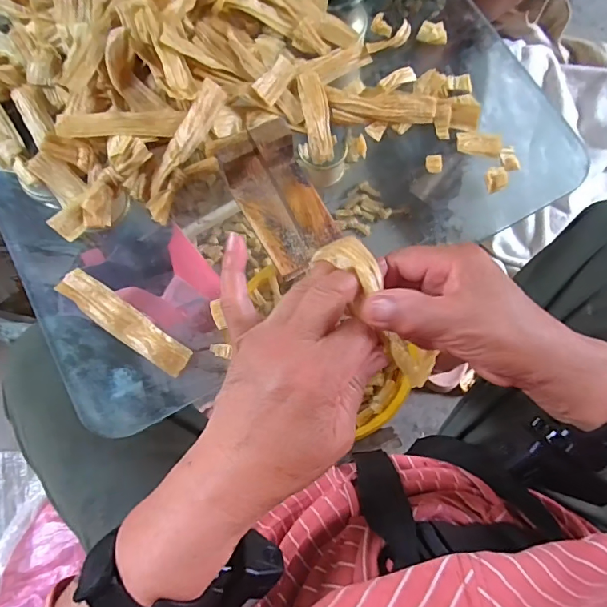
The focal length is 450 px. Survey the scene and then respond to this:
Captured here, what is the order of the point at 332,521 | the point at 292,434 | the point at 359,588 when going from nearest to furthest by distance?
the point at 292,434 < the point at 359,588 < the point at 332,521

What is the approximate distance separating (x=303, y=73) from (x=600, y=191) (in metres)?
0.665

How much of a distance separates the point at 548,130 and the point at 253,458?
0.382 m

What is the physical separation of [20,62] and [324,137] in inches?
11.45

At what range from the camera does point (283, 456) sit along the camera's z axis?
214 mm

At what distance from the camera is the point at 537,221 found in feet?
2.571

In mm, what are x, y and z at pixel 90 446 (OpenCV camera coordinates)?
(-175, 117, 368)

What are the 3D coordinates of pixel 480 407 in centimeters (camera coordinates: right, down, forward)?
(16.9, 9.9, 42.9)

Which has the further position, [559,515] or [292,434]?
[559,515]

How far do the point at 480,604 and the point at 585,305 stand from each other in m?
0.271

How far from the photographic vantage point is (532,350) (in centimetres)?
23.5

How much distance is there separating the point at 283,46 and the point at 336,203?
48.1 cm

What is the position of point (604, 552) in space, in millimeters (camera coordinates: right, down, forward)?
(164, 135, 244)

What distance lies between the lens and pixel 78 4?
41.0 centimetres

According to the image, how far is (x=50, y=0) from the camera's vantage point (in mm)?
420

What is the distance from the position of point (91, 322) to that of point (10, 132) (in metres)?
0.196

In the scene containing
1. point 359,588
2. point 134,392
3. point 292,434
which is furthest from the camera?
point 134,392

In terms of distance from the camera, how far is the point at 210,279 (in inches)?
26.28

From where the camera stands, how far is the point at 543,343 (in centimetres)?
23.4

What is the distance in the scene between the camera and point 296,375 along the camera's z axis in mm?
216

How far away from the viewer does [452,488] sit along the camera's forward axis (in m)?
0.323

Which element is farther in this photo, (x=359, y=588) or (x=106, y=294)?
(x=106, y=294)

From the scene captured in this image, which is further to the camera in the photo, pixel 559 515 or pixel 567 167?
pixel 567 167
